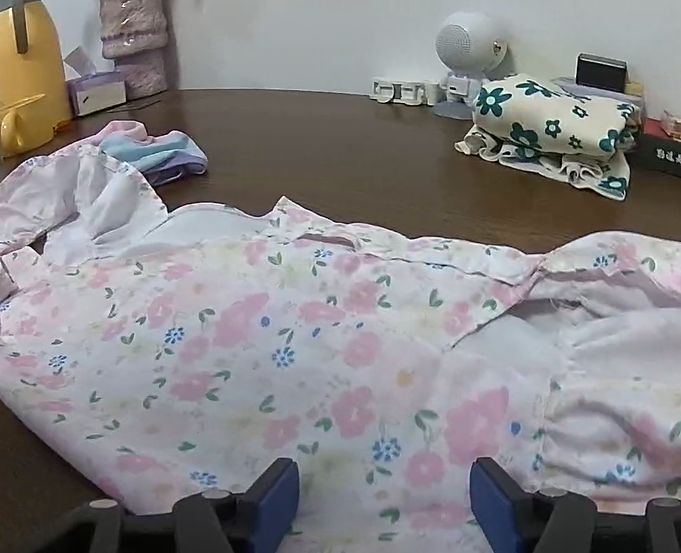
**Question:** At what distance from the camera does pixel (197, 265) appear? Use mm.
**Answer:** Pixel (197, 265) sits about 279 mm away.

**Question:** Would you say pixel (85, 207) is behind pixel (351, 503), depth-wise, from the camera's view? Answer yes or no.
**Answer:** Yes.

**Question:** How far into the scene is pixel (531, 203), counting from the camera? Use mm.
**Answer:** Roughly 358 mm from the viewpoint.

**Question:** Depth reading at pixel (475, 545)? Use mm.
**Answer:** Looks like 136 mm.

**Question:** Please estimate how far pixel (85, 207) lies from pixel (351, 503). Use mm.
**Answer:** 339 mm or so.

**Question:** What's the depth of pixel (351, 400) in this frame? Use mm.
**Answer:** It's about 188 mm away.

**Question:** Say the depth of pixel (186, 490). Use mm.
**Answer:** Looks like 161 mm.

